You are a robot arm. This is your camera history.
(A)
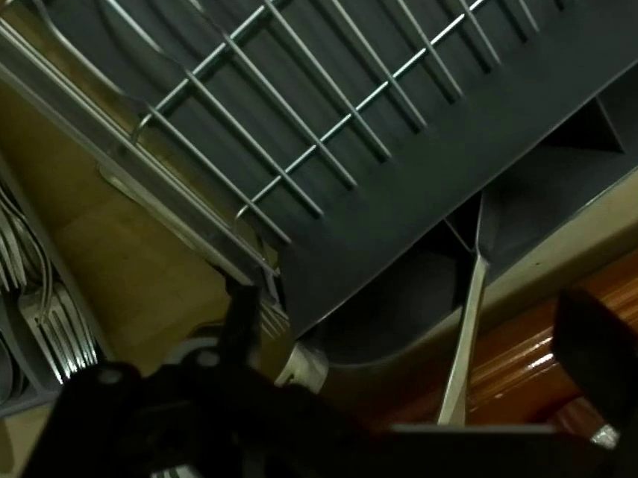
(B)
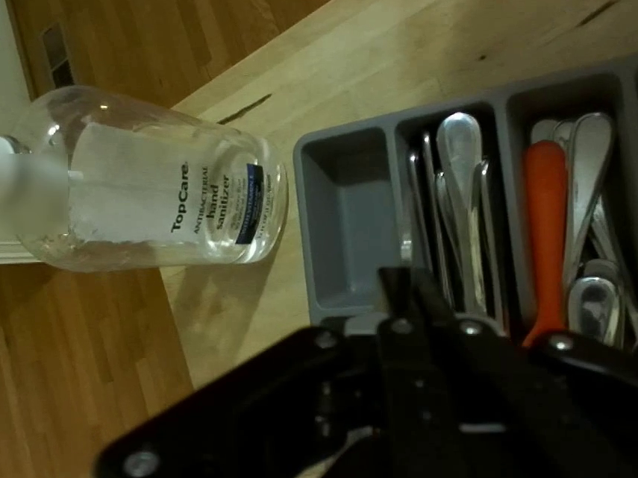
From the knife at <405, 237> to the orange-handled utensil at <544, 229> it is 3 inches.
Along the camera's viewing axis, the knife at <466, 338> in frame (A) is 11 inches out.
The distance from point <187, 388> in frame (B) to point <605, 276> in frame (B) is 57 inches.
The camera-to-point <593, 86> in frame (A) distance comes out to 11 inches.
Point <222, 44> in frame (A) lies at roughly 13 inches from the camera.
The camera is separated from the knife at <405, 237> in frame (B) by 13 inches.
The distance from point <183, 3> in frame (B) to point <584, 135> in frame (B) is 62 inches.
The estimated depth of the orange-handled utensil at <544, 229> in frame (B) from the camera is 12 inches.
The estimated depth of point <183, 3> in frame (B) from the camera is 64 inches.
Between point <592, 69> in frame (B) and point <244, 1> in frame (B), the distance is 56 inches.
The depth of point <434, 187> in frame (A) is 12 inches.
